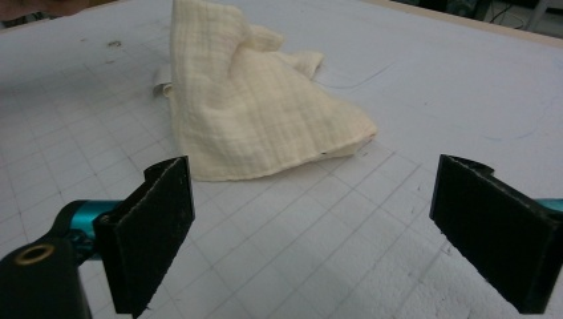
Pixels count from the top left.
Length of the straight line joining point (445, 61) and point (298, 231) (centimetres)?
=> 25
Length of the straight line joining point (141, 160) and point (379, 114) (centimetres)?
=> 19
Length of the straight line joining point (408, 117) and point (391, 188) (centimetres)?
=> 8
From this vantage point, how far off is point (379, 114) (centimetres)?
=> 24
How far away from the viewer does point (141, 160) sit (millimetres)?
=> 213
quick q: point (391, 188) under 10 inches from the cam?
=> yes
